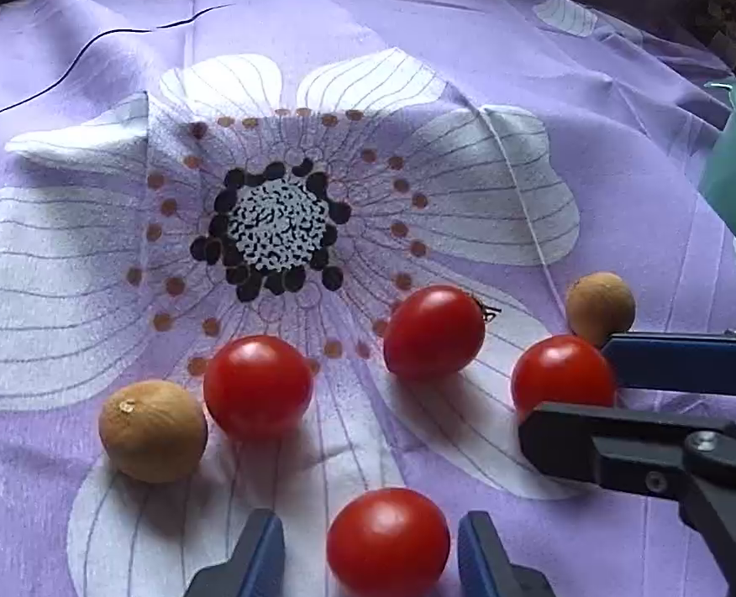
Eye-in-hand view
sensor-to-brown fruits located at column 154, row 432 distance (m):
0.108
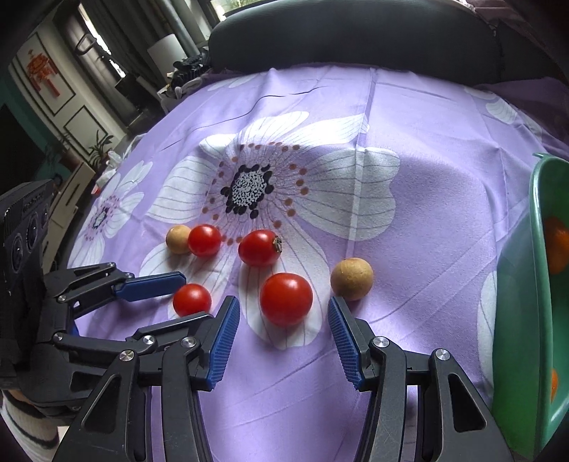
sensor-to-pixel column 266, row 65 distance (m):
0.406
